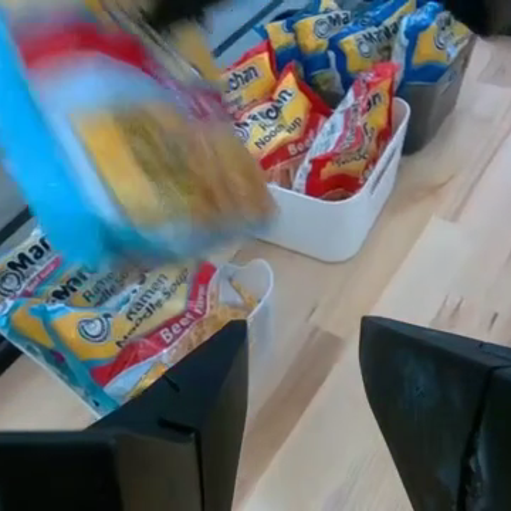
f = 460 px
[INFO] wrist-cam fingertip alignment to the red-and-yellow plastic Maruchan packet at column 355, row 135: 0.063 metres right and 0.025 metres up
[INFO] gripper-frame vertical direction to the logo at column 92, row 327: down
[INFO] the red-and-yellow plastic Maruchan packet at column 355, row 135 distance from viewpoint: 0.355 metres
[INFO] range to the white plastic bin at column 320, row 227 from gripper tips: 0.265 metres
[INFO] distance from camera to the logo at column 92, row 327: 0.282 metres
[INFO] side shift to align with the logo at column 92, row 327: 0.113 metres left
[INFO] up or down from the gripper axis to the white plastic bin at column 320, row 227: down
